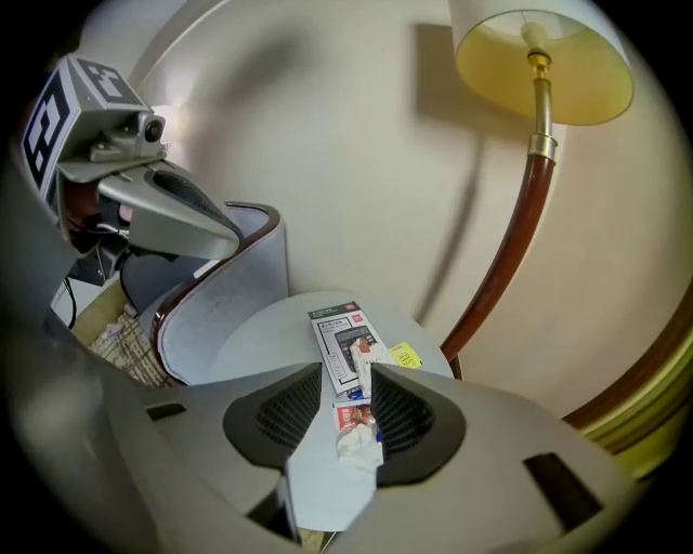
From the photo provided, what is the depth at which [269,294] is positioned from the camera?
575 millimetres

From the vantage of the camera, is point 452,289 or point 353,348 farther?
point 452,289

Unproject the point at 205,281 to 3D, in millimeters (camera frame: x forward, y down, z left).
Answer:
(310, 6, 329)

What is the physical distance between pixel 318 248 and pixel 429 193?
1.698 feet

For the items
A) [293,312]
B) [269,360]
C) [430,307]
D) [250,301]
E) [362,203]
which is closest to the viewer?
[269,360]

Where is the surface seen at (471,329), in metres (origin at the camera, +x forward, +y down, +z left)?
(0.404, 0.149, -0.370)

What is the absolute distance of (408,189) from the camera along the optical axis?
0.52 metres

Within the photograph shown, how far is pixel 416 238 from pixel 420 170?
0.26m

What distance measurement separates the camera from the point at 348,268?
77.2 centimetres

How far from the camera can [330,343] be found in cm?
29.4

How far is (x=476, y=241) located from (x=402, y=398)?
710 mm

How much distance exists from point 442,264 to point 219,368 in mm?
798

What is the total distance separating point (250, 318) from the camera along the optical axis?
1.178 feet

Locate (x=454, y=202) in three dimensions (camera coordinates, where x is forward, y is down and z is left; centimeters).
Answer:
(49.9, -27.8, -39.0)

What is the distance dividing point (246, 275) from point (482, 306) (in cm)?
66.6

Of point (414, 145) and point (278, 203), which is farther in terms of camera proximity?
point (278, 203)

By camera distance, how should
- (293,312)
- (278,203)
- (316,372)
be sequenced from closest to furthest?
(316,372) < (293,312) < (278,203)

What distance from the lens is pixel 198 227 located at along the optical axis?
0.246 feet

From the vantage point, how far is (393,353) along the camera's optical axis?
326 millimetres

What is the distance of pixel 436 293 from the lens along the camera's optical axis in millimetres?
716

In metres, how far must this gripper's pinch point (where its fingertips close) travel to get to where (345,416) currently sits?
0.21

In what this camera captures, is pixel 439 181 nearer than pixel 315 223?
Yes

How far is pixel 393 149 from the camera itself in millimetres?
462

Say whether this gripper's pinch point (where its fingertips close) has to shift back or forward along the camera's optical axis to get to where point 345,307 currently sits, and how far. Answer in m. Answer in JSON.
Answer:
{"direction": "forward", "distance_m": 0.273}

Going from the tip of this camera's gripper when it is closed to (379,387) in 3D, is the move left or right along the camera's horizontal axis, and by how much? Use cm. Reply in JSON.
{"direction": "right", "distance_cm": 2.8}

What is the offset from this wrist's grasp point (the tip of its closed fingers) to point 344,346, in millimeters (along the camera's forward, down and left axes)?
(186, 73, -4)

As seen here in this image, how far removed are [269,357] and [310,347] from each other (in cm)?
8.7
